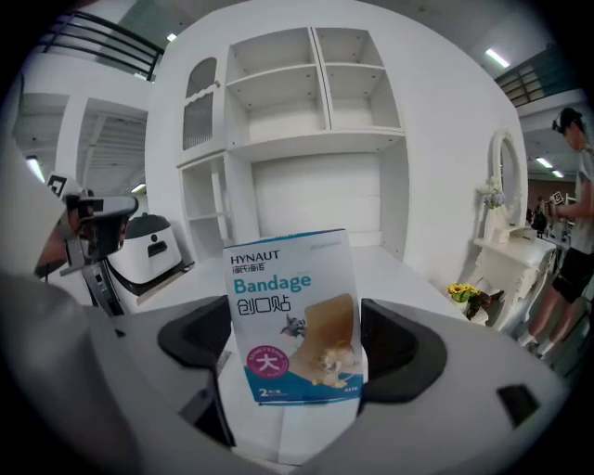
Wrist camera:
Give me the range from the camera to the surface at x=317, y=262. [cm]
roughly 7.8 cm
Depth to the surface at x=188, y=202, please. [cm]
roughly 57.3 cm
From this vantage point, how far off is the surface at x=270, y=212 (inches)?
roughly 31.2 in
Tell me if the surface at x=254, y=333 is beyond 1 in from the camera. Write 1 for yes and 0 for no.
1
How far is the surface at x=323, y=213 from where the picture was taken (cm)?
roughly 74.9 cm
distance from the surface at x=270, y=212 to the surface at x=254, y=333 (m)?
roughly 0.753 m
